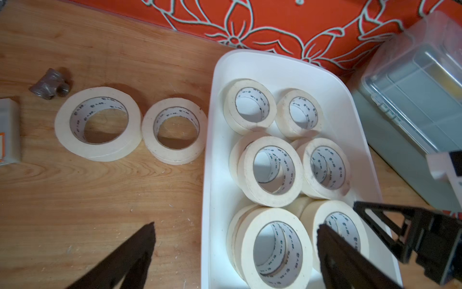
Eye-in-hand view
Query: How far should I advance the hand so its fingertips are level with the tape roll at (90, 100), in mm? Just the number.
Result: 209
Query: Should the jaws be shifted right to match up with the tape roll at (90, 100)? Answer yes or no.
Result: no
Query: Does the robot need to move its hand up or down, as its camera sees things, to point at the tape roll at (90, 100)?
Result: up
